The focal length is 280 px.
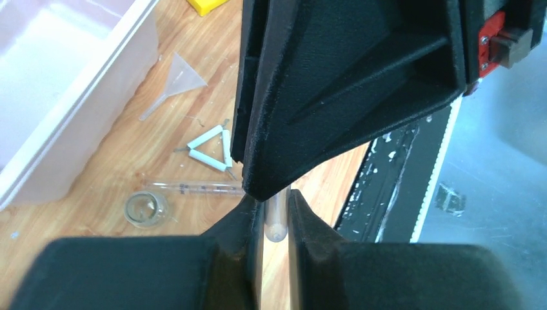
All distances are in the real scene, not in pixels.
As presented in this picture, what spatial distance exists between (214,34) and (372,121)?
0.419 metres

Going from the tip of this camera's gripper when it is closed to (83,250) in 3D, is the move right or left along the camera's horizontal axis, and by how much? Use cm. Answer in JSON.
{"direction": "left", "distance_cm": 2.2}

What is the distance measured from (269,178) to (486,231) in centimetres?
53.1

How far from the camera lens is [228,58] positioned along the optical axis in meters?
0.441

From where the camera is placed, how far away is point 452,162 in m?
0.491

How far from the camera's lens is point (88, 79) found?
0.244 metres

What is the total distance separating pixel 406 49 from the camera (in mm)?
76

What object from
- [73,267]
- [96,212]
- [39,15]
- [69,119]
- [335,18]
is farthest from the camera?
[39,15]

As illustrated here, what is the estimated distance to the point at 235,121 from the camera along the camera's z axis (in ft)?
0.344

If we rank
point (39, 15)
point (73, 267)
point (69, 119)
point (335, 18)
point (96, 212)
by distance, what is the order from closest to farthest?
point (73, 267)
point (335, 18)
point (69, 119)
point (96, 212)
point (39, 15)

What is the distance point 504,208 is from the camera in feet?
1.616

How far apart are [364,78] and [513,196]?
0.595 m

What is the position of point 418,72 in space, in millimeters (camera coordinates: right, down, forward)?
(46, -28, 91)

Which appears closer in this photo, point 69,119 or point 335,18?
point 335,18

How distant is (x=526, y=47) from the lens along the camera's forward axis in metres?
0.074

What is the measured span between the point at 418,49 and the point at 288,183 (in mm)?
60

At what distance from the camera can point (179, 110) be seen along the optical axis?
40.5 centimetres

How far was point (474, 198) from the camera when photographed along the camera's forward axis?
0.483m

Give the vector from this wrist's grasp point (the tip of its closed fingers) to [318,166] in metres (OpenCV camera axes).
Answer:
(0.064, -0.004, 0.285)

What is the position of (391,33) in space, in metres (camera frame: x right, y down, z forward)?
(0.033, -0.036, 0.079)

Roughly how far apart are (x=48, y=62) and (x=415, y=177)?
1.887ft

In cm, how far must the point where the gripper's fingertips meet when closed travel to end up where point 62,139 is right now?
23.6

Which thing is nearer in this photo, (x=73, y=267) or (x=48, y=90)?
(x=73, y=267)

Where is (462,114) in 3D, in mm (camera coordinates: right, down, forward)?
(350, -82, 523)

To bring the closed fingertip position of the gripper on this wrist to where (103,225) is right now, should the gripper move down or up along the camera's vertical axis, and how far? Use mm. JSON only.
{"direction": "down", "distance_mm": 66}

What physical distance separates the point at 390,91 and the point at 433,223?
44.0 cm

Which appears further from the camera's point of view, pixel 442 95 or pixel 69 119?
pixel 69 119
